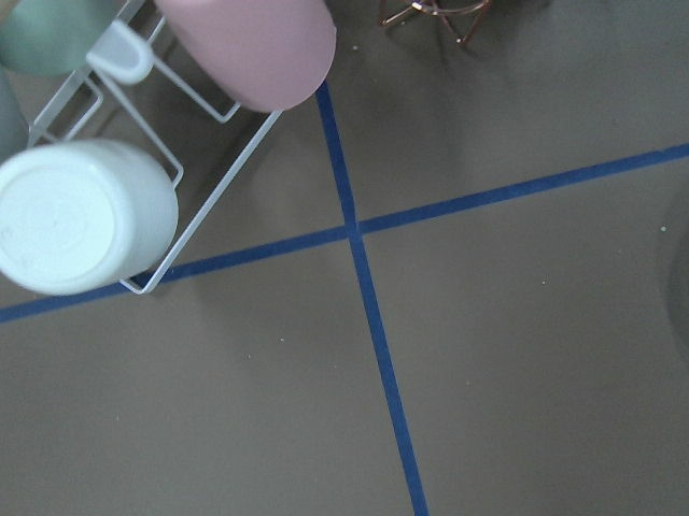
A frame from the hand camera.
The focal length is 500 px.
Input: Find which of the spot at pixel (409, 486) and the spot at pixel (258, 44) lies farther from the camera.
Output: the spot at pixel (409, 486)
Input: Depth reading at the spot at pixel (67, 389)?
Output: 34.9 cm
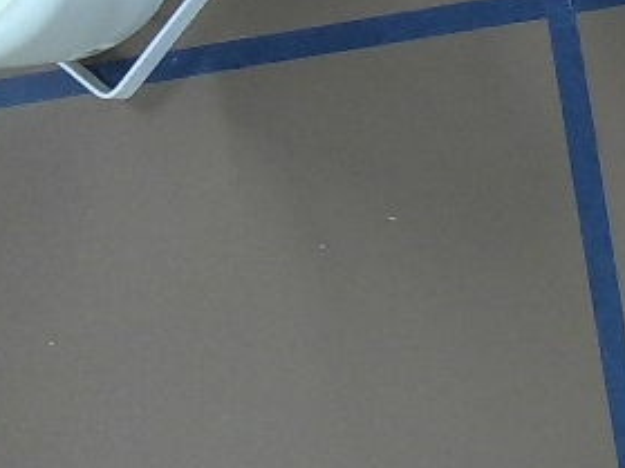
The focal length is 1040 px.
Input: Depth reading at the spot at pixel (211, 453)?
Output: 37.3 cm
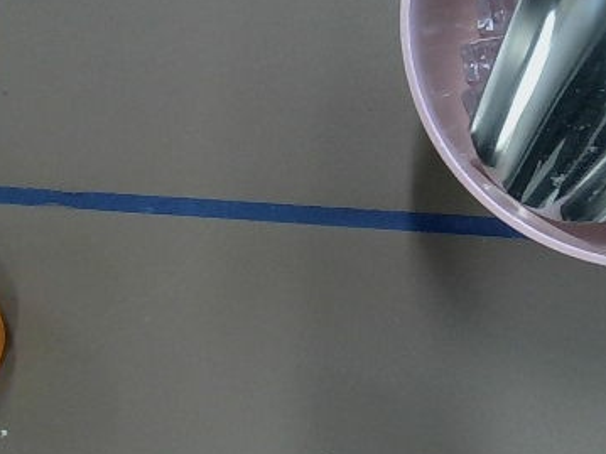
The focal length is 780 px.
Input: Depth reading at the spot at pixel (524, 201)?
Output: 32.9 cm
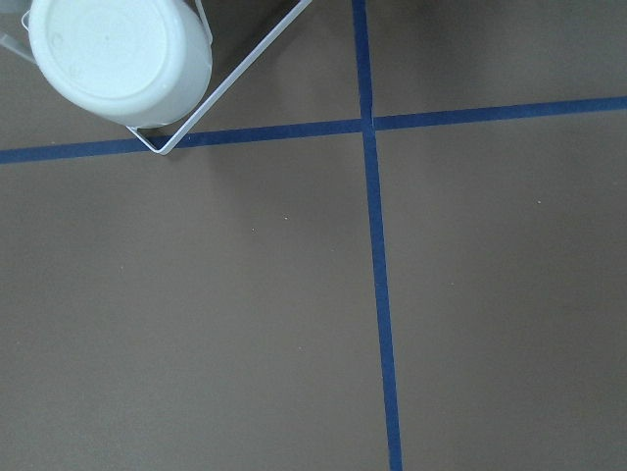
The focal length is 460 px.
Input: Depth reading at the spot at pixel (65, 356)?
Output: 34.0 cm
